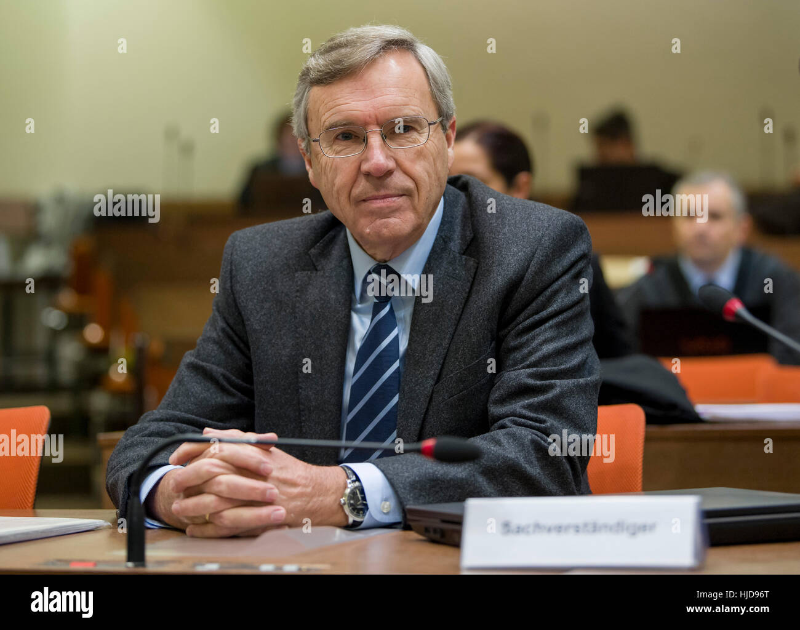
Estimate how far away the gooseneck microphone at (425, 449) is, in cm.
103.6
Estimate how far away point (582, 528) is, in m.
0.903
